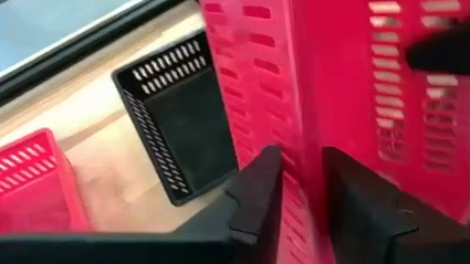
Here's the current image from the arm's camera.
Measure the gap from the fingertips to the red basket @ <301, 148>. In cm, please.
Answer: It measures 2.1 cm.
